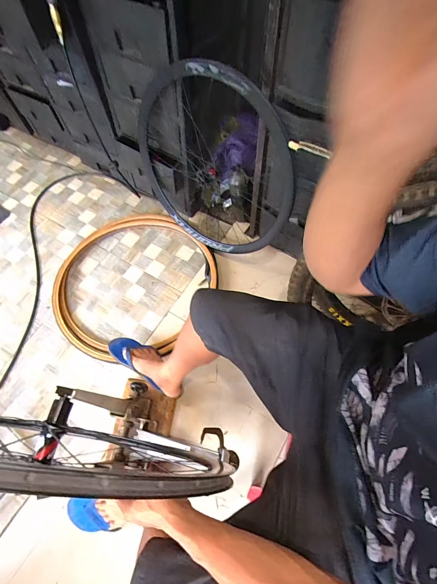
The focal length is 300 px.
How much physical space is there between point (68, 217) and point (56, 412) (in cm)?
117.3

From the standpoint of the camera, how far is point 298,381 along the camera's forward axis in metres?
0.52

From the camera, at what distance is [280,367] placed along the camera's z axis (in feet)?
1.76

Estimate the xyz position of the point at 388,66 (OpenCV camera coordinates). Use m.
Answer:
(0.089, -0.119, 0.160)

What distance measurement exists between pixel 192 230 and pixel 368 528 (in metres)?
1.11

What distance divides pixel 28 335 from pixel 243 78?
1143 millimetres

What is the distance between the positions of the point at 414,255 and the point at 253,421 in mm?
816

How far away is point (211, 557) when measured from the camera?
1.173ft

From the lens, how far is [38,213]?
1.43 m

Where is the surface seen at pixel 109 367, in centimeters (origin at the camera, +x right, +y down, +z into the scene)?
(-39.2, 27.1, 104.7)

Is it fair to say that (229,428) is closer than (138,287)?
Yes

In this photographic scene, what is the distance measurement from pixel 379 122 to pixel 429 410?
242 millimetres

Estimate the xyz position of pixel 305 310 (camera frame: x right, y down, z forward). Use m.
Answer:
(0.169, 0.036, 0.578)

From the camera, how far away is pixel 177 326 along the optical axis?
115.5cm

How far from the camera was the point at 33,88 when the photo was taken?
1.31 meters

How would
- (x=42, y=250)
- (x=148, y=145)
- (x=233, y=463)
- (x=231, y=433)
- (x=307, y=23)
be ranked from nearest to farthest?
1. (x=307, y=23)
2. (x=233, y=463)
3. (x=231, y=433)
4. (x=148, y=145)
5. (x=42, y=250)

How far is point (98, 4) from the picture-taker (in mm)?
855

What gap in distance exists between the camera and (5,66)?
4.294ft

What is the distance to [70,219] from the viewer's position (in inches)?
55.78

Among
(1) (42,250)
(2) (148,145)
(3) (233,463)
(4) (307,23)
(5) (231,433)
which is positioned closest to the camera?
(4) (307,23)

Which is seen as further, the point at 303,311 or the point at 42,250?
the point at 42,250

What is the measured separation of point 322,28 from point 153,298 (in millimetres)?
937

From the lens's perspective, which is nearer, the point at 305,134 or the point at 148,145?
the point at 305,134
